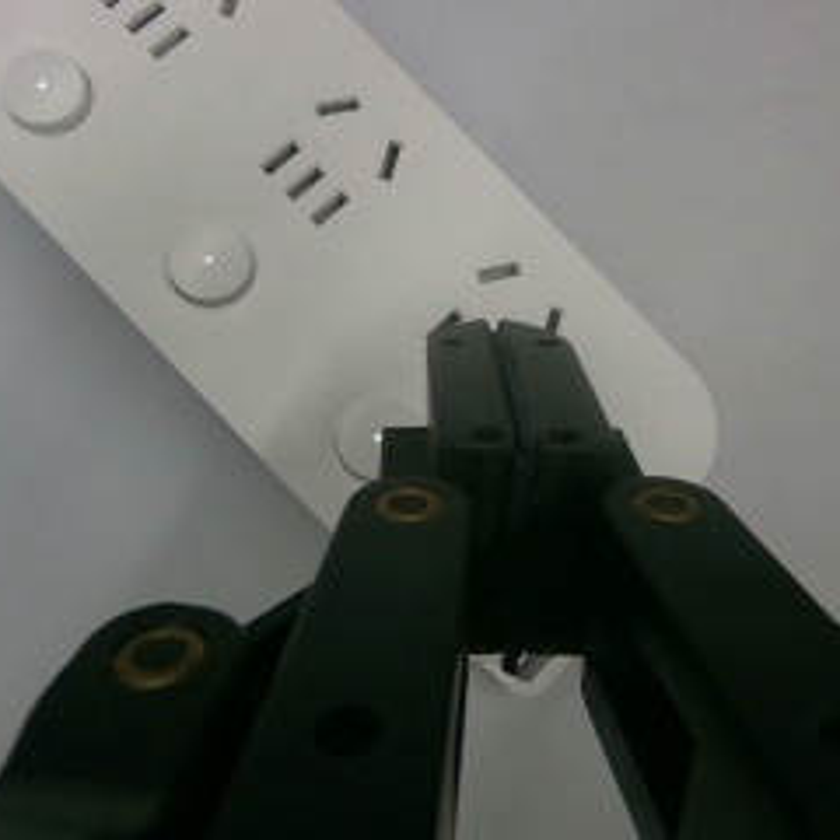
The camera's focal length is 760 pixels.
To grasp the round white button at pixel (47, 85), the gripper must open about 15 millimeters.
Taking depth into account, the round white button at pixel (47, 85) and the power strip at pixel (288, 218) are 47 millimeters apart.
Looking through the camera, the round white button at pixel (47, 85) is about 131 millimeters away.
